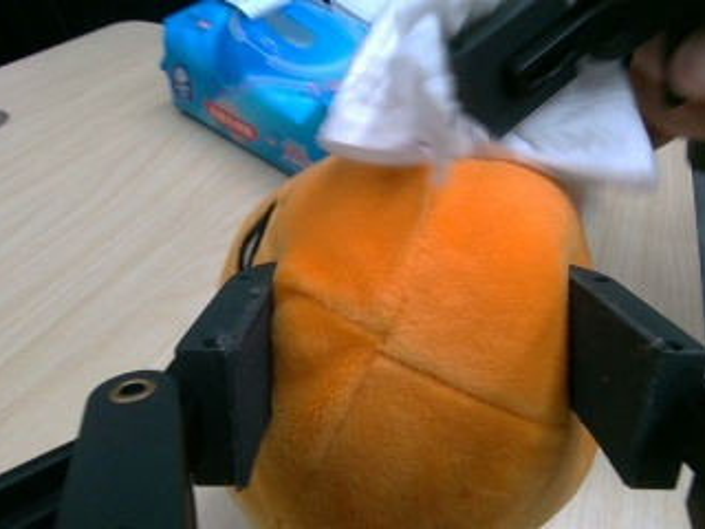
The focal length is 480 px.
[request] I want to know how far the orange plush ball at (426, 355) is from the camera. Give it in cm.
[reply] The camera is 9.3 centimetres from the orange plush ball at (426, 355).
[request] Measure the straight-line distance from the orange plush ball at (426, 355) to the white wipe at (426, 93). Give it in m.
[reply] Estimated: 0.051 metres.
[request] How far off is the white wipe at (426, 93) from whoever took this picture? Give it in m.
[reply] 0.091 metres from the camera.
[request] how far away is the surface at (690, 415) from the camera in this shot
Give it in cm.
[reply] That's 6.8 centimetres.
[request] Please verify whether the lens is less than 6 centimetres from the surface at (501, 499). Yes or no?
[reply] no
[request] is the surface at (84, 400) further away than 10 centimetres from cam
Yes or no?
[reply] yes
